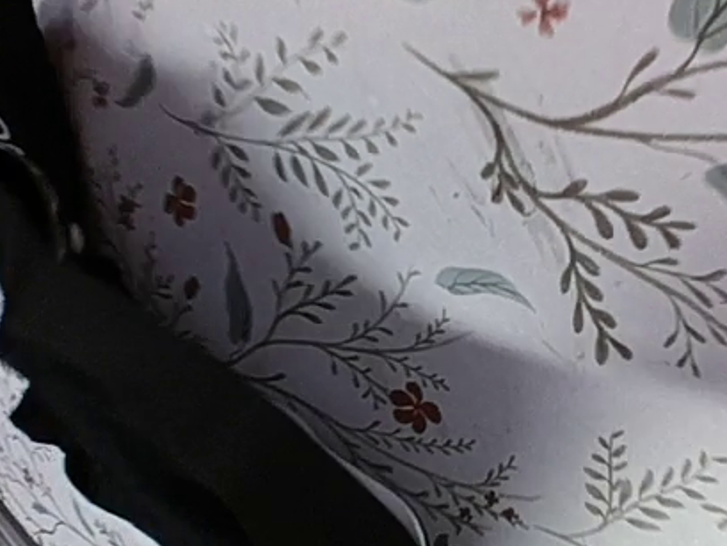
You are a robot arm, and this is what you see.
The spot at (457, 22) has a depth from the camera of 13.1 cm.
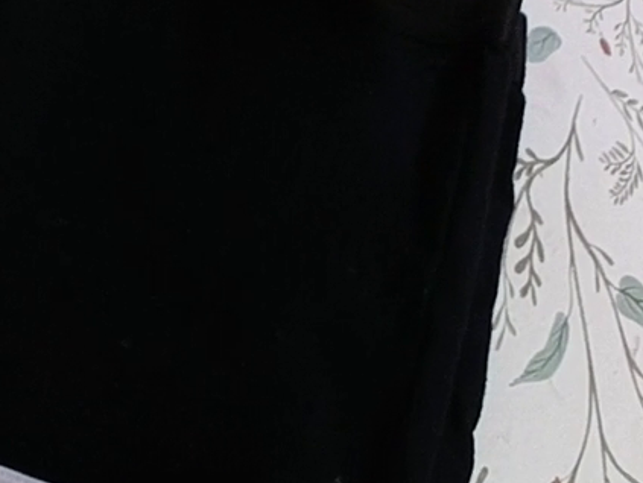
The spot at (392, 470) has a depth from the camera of 11.5 cm.
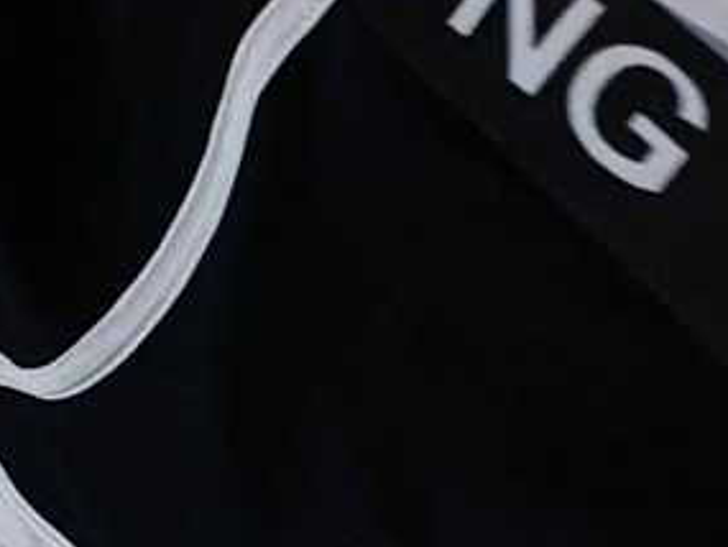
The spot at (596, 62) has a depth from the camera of 11.3 cm.
